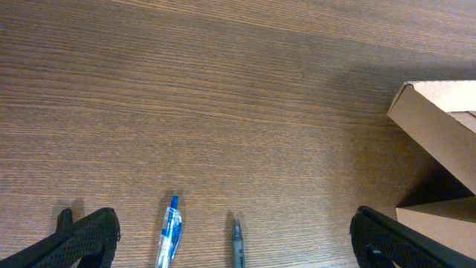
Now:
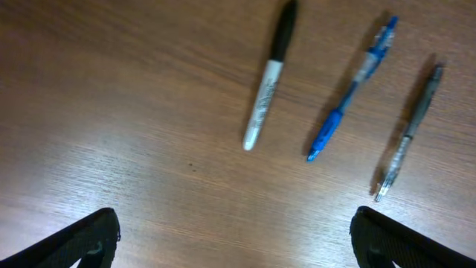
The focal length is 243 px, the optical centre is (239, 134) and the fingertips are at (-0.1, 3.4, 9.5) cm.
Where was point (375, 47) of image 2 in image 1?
[166, 228]
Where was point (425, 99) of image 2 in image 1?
[237, 258]
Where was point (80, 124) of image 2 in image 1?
out of view
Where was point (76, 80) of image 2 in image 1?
out of view
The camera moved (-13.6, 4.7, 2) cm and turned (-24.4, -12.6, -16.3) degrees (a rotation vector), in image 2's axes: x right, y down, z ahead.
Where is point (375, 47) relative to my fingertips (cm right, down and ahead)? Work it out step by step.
Match in image 1: (166, 228)
Lens distortion: small
With the camera's turn undone = (166, 228) rotated by (24.4, 12.6, 16.3) degrees = (217, 105)
Shift in x = 217 - 375 = -158 px
Pixels from centre = 217 - 239 = -22 px
Depth = (focal length × move right - pixels from centre × move ahead) / shift = (243 × (-13.6) - (-22) × 2) / (-158) = (-3304.8 - (-44)) / (-158) = -3260.8 / (-158) = 20.6 cm
Right of the camera ≈ 11.7 cm
Down from the camera ≈ -7.5 cm
Offset = (right, down, depth) - fingertips = (11.7, -7.5, 20.6) - (-0.1, 3.4, 9.5) = (11.8, -10.9, 11.1) cm
Between the fingers? no
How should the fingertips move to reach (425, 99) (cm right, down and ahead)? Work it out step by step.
Match in image 1: (237, 258)
Lens distortion: small
With the camera's turn undone = (237, 258) rotated by (24.4, 12.6, 16.3) degrees = (271, 149)
Shift in x = 271 - 425 = -154 px
Pixels from centre = 271 - 239 = 32 px
Depth = (focal length × move right - pixels from centre × move ahead) / shift = (243 × (-13.6) - 32 × 2) / (-154) = (-3304.8 - 64) / (-154) = -3368.8 / (-154) = 21.9 cm
Right of the camera ≈ 17.1 cm
Down from the camera ≈ -3.2 cm
Offset = (right, down, depth) - fingertips = (17.1, -3.2, 21.9) - (-0.1, 3.4, 9.5) = (17.2, -6.6, 12.4) cm
Between the fingers? no
